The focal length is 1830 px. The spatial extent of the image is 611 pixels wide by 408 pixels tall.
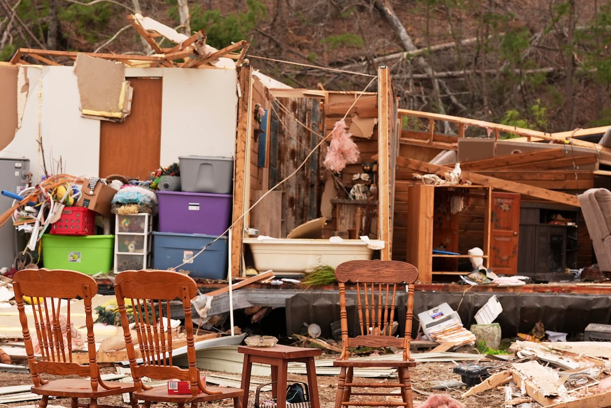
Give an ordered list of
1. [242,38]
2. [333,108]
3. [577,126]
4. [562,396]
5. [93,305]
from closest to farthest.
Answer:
1. [562,396]
2. [93,305]
3. [333,108]
4. [242,38]
5. [577,126]

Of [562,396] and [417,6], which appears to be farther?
[417,6]

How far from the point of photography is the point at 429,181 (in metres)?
19.6

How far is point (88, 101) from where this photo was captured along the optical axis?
2020 cm

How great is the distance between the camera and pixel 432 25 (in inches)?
1765

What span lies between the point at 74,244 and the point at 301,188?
16.7 ft

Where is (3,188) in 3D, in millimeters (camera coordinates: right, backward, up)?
(-3255, -19795, 164)

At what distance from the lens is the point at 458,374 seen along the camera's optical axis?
14863mm

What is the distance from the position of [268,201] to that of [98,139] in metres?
2.14

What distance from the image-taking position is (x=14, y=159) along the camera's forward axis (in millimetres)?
19765

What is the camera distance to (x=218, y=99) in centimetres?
1979

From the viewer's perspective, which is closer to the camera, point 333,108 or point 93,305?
point 93,305

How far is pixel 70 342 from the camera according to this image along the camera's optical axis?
8305 millimetres

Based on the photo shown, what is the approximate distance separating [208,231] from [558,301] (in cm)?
364

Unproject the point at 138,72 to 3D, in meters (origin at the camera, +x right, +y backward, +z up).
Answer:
(-1.85, -20.26, 1.45)

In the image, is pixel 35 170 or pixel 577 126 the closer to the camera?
pixel 35 170

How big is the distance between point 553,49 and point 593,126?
5.80m

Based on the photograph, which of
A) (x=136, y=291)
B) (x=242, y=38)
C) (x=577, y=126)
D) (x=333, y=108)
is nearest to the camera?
(x=136, y=291)

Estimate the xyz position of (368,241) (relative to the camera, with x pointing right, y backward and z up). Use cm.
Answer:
(64, -1869, -38)

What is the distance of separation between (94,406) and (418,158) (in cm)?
2057

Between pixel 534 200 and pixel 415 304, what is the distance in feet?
23.4

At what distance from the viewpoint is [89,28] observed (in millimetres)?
40227

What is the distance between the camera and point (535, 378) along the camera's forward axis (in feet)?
43.8
